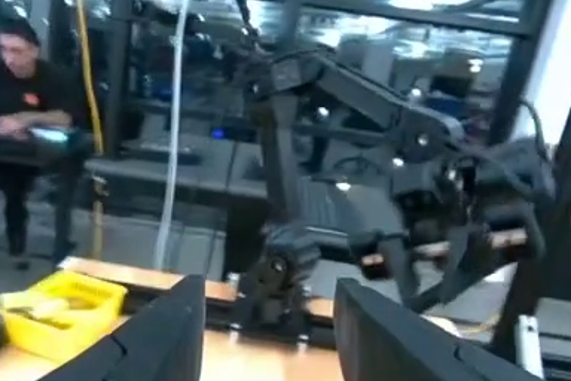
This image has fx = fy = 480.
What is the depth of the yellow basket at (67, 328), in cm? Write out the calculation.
True span: about 17.0 cm
Opposite edges: (9, 338), (125, 291)
Span in the image = sqrt((125 - 9)^2 + (338 - 291)^2) = 125 px
Depth = focal length * true span / span in the image = 480 * 17.0 / 125 = 65.3 cm
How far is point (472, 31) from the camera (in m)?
3.431
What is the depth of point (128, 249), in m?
2.687
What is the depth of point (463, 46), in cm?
346.3
